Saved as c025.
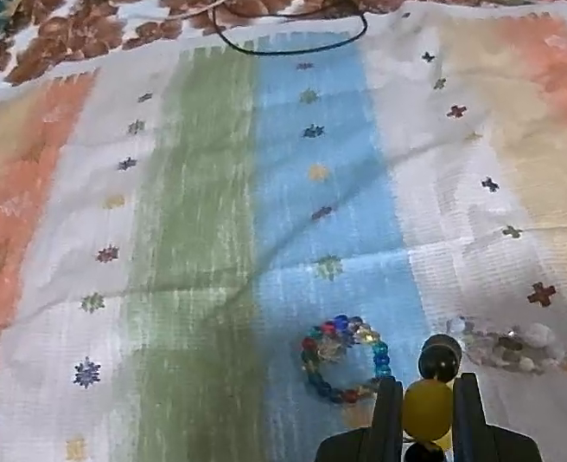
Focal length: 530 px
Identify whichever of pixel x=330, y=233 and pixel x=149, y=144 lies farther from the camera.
Pixel x=149, y=144.
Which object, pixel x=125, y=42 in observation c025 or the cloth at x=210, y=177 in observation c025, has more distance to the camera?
Pixel x=125, y=42 in observation c025.
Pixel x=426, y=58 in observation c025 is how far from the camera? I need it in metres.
0.577m.
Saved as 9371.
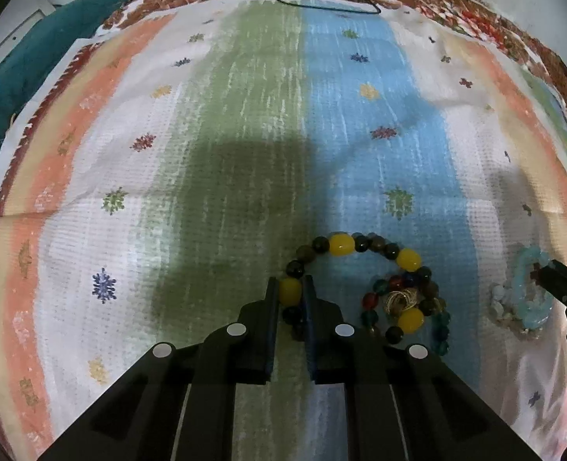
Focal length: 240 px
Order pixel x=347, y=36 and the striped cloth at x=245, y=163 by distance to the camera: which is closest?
The striped cloth at x=245, y=163.
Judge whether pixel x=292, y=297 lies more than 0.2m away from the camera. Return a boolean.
False
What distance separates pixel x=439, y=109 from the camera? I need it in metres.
0.165m.
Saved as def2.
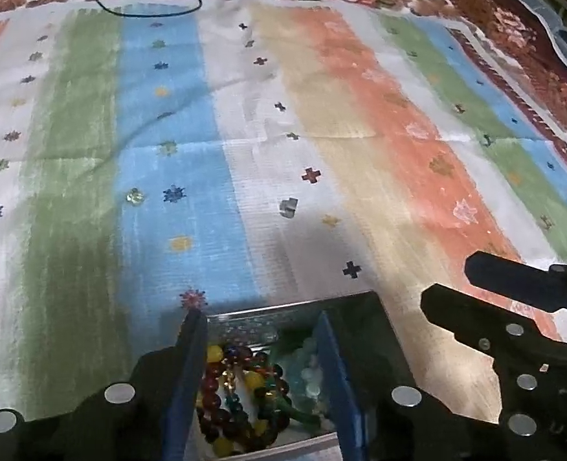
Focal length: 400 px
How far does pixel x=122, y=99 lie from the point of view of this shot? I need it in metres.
0.443m.
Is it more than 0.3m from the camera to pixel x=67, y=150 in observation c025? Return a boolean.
True
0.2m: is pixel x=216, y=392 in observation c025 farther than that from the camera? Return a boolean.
True
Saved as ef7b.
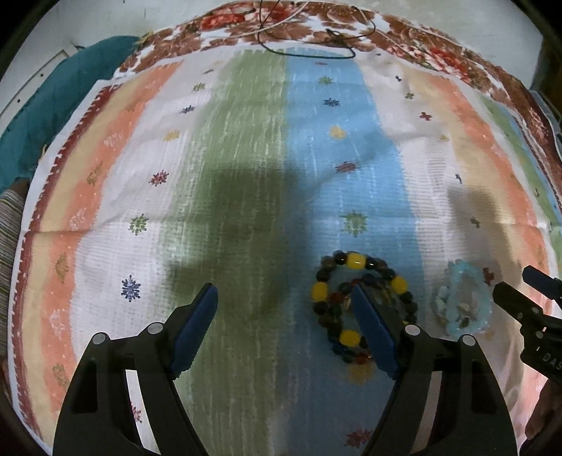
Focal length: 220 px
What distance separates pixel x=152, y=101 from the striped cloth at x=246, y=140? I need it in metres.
0.220m.
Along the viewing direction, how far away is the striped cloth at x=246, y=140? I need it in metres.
0.208m.
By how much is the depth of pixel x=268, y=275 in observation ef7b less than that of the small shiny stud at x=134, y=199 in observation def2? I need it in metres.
0.207m.
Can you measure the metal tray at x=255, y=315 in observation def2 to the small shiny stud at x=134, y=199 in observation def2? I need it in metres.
0.182m.
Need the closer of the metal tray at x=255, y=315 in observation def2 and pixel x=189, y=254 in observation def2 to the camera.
The metal tray at x=255, y=315 in observation def2.
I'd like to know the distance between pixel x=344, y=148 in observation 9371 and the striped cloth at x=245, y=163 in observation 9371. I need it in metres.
0.067m.
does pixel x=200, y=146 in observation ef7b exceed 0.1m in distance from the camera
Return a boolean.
True
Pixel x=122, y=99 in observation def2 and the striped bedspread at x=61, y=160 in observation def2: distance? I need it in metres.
0.121m.
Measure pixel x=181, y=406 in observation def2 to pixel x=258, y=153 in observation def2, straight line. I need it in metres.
0.366m.
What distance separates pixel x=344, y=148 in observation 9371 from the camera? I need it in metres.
0.153m.
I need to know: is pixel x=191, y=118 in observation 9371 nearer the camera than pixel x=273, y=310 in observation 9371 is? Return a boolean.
False
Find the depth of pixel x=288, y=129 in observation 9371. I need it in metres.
0.160m.
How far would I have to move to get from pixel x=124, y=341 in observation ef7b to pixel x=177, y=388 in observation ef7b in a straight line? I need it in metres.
0.091m.
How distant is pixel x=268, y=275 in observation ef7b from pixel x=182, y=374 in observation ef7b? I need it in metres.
0.103m.
